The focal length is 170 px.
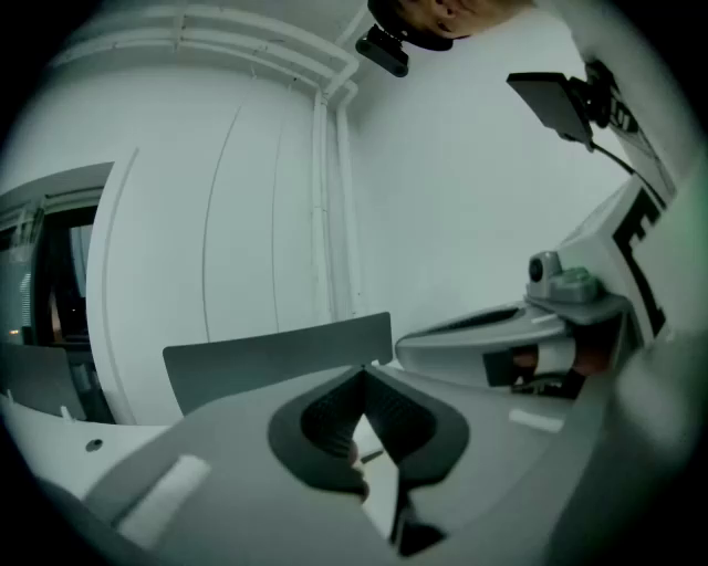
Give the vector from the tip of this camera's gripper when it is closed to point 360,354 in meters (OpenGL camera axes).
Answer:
(0.012, -0.226, -0.503)

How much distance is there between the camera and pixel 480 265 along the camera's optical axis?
649mm

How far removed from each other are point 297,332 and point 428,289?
660 millimetres

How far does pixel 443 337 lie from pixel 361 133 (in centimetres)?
178.5

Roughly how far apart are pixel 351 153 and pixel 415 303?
1125 millimetres

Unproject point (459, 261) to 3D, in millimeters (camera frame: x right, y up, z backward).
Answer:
(498, 98, -717)

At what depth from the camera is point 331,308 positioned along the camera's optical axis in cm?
79.2

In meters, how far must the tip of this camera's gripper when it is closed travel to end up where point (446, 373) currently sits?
0.053

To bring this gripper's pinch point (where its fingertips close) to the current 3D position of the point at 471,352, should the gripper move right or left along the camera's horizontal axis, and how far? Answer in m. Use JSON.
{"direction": "right", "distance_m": 0.051}

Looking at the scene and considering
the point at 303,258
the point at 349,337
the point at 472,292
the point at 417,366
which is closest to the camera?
the point at 417,366

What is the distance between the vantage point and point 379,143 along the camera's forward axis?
105.9 cm

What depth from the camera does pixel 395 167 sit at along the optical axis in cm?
96.4

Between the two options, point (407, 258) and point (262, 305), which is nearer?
point (262, 305)

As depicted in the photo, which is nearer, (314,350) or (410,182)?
(314,350)

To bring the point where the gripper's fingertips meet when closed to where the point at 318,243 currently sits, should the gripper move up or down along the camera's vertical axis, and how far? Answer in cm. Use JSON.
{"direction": "up", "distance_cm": 23.9}

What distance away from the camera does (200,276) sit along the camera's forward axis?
0.532 metres

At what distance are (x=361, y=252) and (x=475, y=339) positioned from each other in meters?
1.029

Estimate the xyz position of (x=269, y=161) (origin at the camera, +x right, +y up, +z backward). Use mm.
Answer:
(-468, 659, -740)

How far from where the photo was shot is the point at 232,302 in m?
0.604

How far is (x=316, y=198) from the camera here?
0.811 metres

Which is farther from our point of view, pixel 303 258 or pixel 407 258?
pixel 407 258

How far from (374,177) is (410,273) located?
0.764 m

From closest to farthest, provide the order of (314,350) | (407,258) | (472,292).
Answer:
(314,350), (472,292), (407,258)

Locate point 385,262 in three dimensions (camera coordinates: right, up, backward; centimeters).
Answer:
(19.1, 12.1, -102.8)

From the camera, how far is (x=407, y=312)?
89.6 centimetres

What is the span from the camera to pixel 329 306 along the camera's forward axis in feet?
2.519

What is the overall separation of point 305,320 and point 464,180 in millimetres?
1057
